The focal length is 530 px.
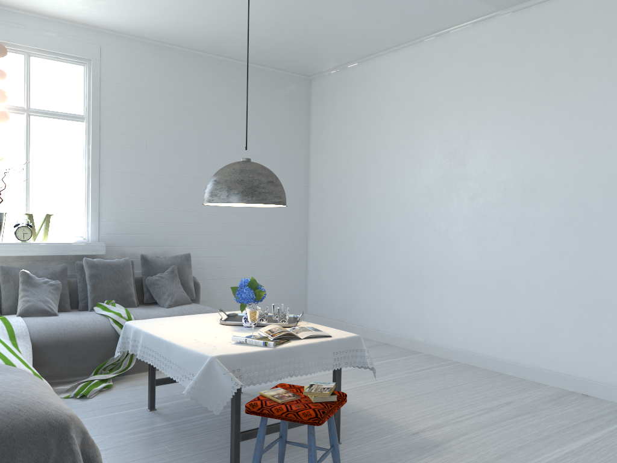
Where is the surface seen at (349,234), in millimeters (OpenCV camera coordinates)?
(564, -95, 7298)

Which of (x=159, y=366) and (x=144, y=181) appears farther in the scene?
(x=144, y=181)

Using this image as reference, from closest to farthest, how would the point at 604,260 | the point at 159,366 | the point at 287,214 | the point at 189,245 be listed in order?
the point at 159,366, the point at 604,260, the point at 189,245, the point at 287,214

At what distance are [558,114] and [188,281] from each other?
4.33m

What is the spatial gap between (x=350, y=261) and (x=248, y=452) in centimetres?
414

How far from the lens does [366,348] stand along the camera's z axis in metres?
3.58

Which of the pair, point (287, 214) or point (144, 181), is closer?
point (144, 181)

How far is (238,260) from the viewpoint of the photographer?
24.2 feet

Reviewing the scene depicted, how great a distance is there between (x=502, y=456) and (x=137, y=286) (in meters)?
4.27

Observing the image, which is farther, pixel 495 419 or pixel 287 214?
pixel 287 214

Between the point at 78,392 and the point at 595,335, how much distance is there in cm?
446

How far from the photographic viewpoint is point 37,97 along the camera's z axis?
586cm

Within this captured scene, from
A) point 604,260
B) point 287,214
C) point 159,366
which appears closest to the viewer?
point 159,366

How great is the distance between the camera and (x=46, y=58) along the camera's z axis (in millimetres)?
5889

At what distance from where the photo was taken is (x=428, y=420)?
159 inches

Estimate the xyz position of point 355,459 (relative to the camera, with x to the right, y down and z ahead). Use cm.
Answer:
(29, 136, 333)

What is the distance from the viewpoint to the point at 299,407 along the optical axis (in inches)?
104

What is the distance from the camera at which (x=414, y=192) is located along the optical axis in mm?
6381

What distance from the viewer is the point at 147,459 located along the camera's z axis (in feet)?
10.8

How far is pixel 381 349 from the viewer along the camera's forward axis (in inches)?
251

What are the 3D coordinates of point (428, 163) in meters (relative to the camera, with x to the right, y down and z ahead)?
(1.39, -0.90, 6.21)

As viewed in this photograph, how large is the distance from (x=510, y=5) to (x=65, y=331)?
526 centimetres

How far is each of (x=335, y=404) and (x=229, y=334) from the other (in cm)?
113
